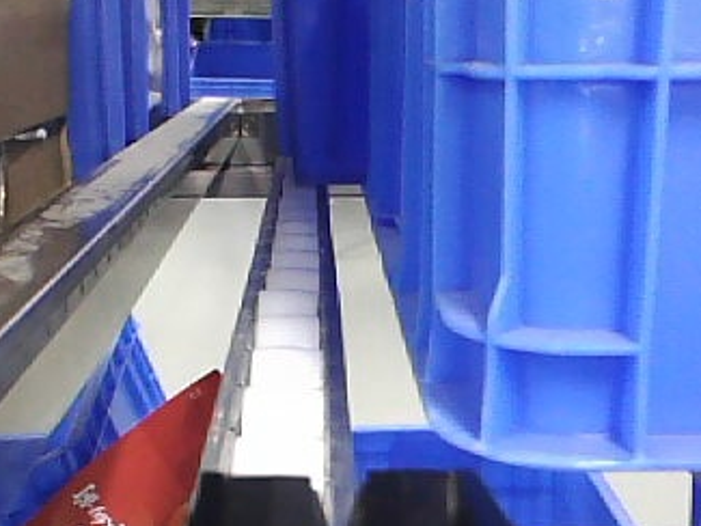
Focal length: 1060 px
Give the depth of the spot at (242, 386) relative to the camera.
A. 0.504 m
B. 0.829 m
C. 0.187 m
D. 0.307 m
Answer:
D. 0.307 m
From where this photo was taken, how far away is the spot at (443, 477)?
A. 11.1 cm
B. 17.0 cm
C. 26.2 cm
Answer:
A. 11.1 cm
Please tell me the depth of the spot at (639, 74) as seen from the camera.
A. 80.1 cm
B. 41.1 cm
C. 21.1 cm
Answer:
C. 21.1 cm
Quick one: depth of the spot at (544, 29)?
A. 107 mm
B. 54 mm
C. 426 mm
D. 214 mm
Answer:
D. 214 mm
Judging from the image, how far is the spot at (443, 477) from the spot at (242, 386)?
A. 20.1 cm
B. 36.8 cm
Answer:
A. 20.1 cm
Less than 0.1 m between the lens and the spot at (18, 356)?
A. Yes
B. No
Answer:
B. No
